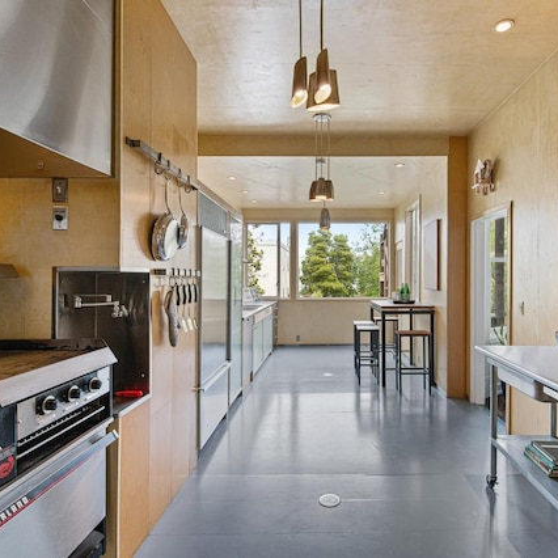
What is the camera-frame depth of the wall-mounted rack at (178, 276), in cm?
247.1
